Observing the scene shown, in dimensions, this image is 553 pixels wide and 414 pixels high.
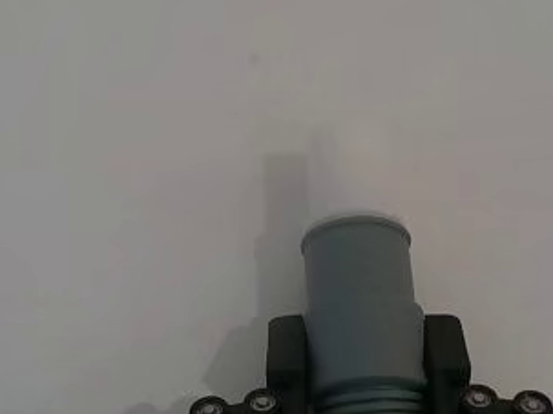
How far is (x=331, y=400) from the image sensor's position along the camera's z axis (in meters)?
0.15

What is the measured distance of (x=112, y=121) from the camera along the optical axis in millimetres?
196

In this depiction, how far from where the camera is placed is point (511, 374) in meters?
0.17

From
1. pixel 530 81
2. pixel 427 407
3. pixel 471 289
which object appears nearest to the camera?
pixel 427 407

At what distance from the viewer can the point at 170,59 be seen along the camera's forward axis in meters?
0.21

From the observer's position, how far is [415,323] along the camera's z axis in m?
0.16

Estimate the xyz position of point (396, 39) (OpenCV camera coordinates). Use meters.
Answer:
(0.036, -0.050, 0.217)

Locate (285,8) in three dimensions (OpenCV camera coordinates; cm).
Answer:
(0.3, -5.9, 21.9)

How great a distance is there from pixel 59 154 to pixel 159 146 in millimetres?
25

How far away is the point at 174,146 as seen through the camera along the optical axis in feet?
0.64

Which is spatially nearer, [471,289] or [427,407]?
[427,407]

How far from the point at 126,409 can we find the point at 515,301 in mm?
99

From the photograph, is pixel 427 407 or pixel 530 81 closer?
pixel 427 407

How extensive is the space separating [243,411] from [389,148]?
0.09 meters

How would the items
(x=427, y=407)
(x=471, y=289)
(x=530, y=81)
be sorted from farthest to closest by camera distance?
(x=530, y=81), (x=471, y=289), (x=427, y=407)

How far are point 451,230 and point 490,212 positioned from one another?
0.51 inches

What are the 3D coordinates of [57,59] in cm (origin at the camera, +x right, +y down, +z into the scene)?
(-5.9, -4.0, 20.3)

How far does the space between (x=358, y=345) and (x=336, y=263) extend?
0.068 ft

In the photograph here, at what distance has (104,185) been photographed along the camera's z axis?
0.615ft

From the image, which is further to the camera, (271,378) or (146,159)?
(146,159)

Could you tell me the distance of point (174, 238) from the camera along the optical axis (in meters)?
0.18

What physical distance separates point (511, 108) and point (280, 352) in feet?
0.34

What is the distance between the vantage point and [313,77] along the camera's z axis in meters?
0.21
